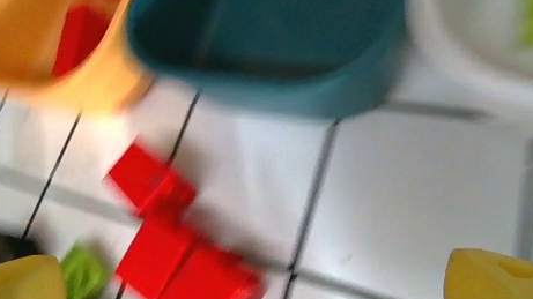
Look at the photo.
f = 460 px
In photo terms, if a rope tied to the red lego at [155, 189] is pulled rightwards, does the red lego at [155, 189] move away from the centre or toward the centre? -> toward the centre
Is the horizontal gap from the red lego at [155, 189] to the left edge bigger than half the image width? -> no
